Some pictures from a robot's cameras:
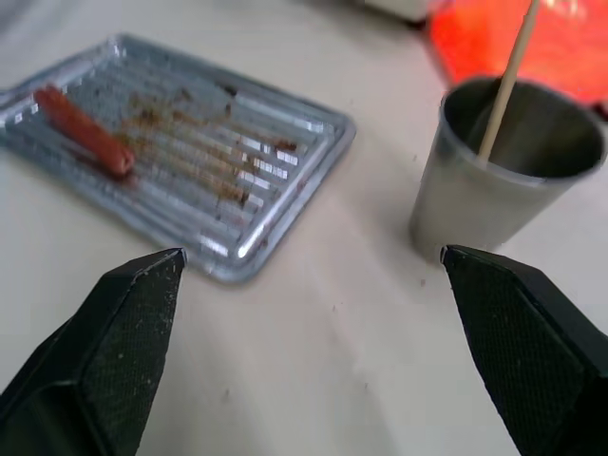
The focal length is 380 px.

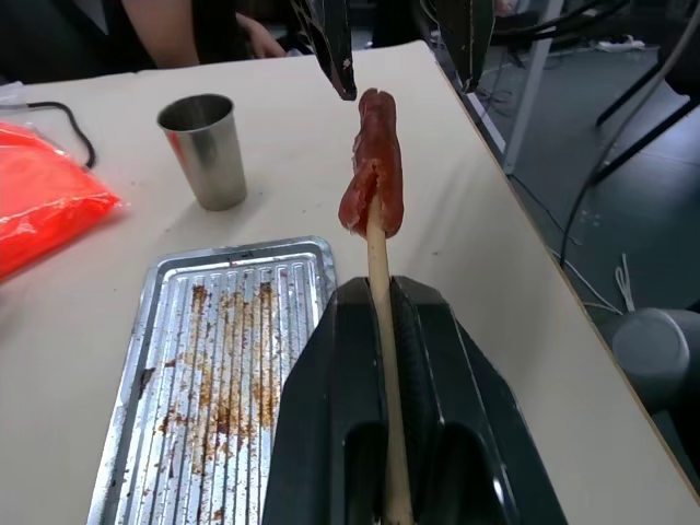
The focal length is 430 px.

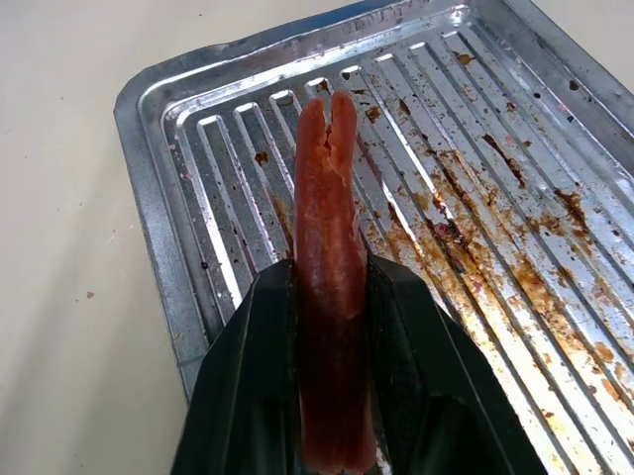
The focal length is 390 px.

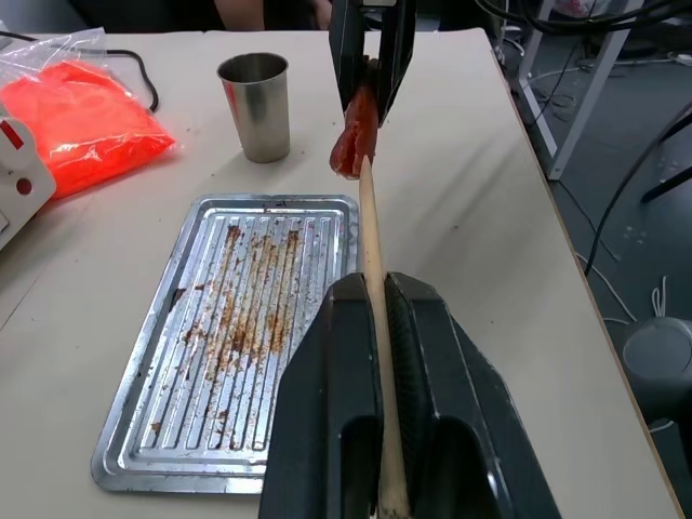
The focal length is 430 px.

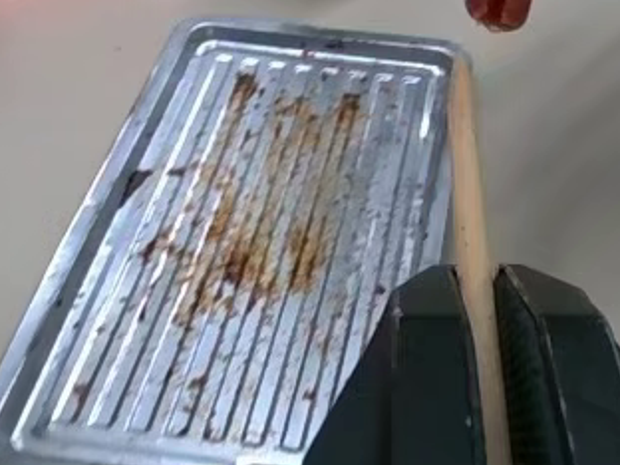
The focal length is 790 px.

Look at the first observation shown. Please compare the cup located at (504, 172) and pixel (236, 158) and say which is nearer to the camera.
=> The cup located at (504, 172)
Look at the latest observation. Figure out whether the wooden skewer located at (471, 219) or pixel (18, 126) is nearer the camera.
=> The wooden skewer located at (471, 219)
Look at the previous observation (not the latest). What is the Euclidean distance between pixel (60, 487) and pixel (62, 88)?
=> Approx. 392 millimeters
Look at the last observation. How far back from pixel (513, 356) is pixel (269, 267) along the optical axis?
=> Approx. 206 millimeters
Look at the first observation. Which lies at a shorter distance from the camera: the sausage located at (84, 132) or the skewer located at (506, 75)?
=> The skewer
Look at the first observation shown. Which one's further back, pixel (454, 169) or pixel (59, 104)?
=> Pixel (59, 104)
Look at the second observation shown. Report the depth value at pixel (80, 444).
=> Approx. 237 millimeters
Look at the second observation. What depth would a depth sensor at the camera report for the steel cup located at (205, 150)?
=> Approx. 328 millimeters
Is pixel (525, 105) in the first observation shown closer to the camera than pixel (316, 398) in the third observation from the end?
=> No
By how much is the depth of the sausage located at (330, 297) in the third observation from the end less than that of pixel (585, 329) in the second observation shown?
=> 181 millimeters
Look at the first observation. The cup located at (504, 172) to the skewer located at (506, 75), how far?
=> Approx. 49 millimeters
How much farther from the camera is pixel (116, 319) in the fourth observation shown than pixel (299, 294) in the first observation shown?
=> 89 millimeters
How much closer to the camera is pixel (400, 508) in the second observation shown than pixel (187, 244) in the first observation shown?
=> 137 millimeters
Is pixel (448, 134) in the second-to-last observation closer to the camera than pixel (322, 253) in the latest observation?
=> No
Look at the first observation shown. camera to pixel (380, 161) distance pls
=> Approx. 243 millimeters
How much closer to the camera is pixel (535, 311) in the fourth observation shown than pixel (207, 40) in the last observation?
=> 99 millimeters
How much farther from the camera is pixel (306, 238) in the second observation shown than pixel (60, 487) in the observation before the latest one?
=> 114 millimeters
